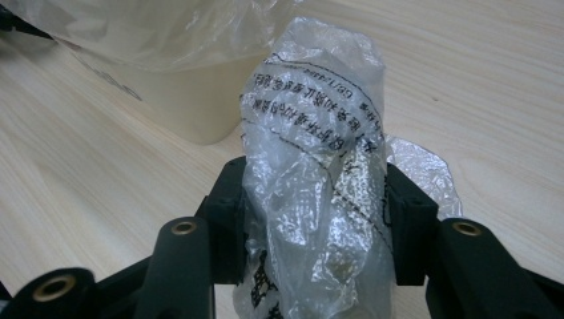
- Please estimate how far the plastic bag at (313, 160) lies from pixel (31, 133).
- 11.7 in
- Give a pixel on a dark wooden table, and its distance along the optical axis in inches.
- I don't see any dark wooden table in this image.
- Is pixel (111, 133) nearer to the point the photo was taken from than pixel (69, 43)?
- no
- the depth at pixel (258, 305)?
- 2.9 in
